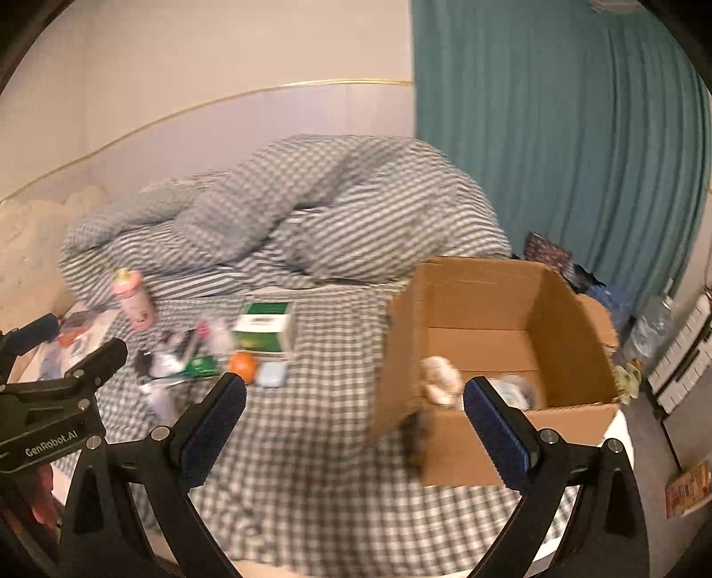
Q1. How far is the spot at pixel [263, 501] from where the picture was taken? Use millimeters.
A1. Looks like 260 millimeters.

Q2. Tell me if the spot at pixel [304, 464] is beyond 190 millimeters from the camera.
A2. yes

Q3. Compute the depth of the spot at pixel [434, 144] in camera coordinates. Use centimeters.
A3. Estimated at 128.8 centimeters.

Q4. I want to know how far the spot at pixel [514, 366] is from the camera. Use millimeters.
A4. I'd say 402 millimeters.

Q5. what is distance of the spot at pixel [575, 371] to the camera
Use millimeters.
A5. That's 279 millimeters.

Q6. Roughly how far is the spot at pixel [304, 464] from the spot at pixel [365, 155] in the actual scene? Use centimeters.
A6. About 62.0 centimeters, straight-line.

